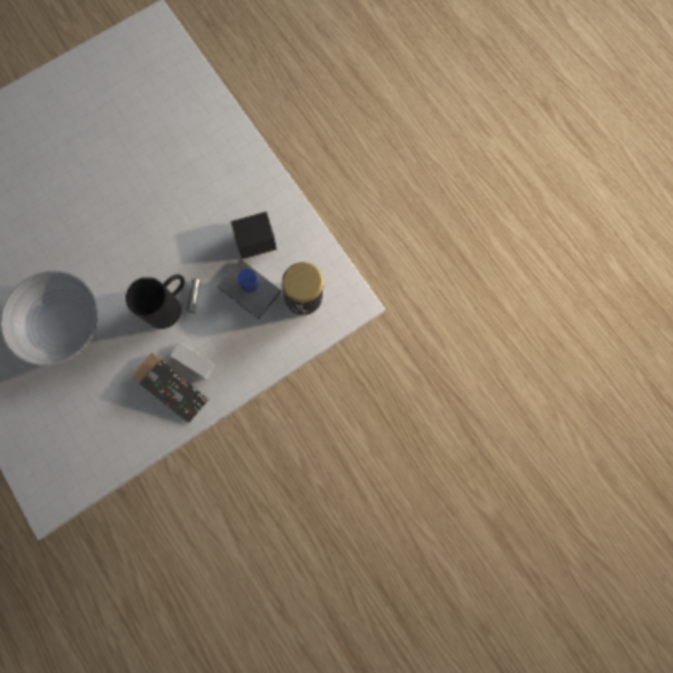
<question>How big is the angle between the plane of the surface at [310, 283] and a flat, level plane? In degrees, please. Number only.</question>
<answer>1</answer>
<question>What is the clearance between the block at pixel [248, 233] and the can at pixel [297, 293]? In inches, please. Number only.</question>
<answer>3</answer>
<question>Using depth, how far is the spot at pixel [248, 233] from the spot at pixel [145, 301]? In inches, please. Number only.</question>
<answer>9</answer>
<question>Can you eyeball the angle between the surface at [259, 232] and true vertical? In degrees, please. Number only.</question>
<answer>89</answer>
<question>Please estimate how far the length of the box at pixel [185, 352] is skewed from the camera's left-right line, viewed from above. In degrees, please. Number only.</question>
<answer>32</answer>
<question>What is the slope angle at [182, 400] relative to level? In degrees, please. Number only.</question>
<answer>18</answer>
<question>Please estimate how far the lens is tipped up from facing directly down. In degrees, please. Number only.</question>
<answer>11</answer>
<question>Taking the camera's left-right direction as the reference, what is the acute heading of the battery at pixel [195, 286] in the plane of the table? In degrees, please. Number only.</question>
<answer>85</answer>
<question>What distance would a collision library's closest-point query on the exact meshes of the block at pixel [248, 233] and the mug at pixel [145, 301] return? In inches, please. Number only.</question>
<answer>4</answer>
